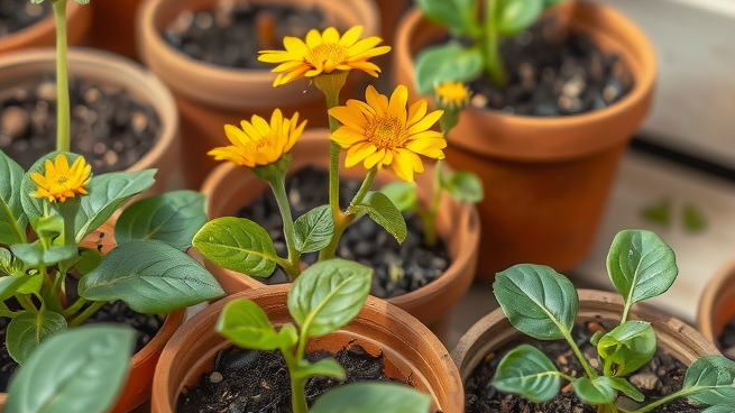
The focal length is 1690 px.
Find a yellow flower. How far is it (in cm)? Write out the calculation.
Pixel: (323, 54)
Opposite edges: (262, 61), (388, 46)
Apparent size = sqrt((388 - 262)**2 + (61 - 46)**2) = 127 px
Physical size ~ 4.5 cm
Depth = focal length * physical size / apparent size = 1690 * 4.5 / 127 = 59.9 cm
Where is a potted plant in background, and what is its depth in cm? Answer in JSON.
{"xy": [524, 63], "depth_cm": 83.8}
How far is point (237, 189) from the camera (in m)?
0.76
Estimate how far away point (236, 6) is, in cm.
90.7
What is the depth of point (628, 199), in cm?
87.8
